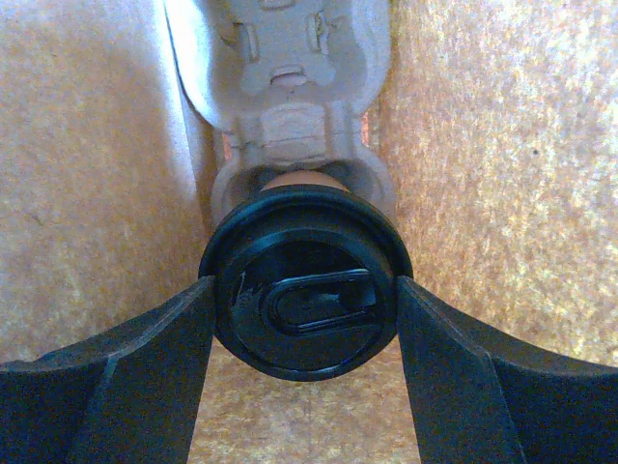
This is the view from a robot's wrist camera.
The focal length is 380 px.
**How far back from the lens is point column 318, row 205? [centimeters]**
10.7 centimeters

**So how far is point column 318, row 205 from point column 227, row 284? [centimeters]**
3.3 centimeters

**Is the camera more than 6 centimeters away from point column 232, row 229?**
yes

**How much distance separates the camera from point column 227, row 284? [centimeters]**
9.8 centimeters

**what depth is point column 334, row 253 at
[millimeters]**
99 millimeters

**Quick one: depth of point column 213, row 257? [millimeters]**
107 millimeters

